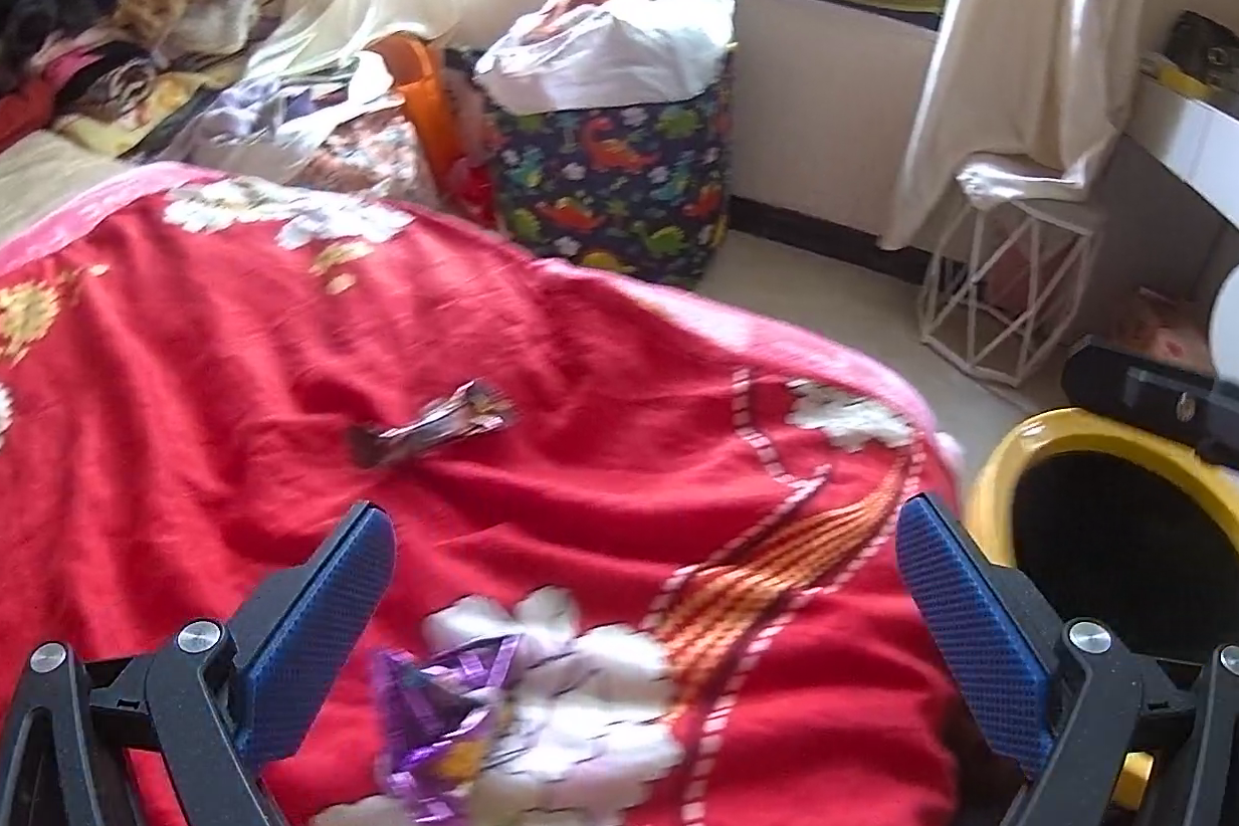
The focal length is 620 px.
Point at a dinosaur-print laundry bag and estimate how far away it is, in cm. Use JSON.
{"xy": [624, 188], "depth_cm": 116.2}
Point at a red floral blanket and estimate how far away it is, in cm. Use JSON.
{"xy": [111, 432], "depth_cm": 23.2}
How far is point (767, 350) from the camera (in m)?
0.380
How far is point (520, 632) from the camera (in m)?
0.211
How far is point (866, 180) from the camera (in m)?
1.409
